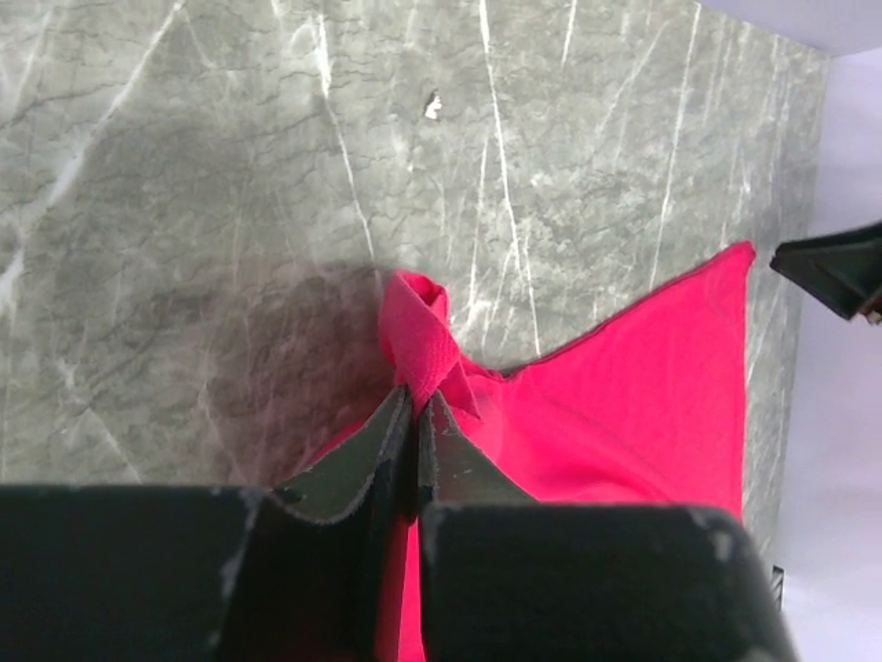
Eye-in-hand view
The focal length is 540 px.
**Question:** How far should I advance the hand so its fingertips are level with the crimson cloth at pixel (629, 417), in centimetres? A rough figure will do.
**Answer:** That'd be 14cm.

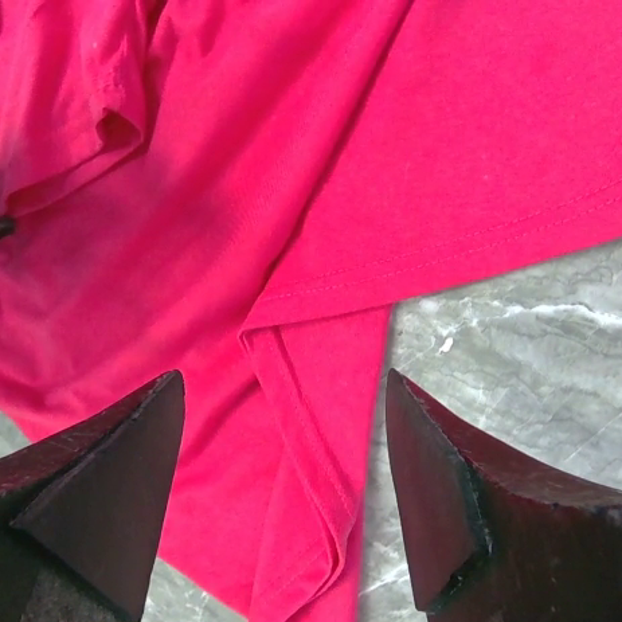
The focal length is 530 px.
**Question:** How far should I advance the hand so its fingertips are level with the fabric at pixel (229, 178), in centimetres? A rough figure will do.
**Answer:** That'd be 13cm.

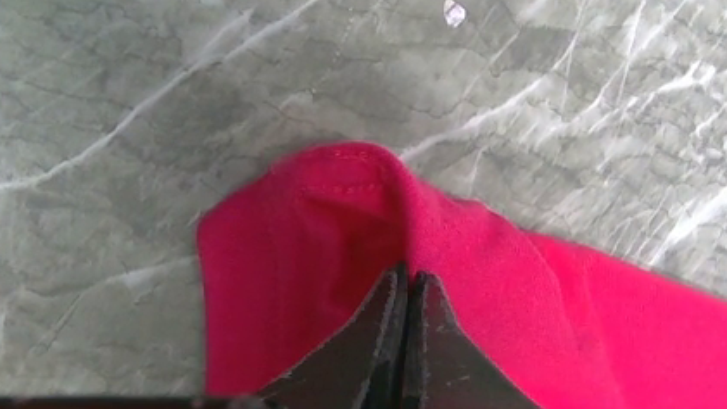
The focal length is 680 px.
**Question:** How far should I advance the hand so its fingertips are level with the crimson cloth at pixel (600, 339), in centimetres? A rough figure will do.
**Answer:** That'd be 3cm.

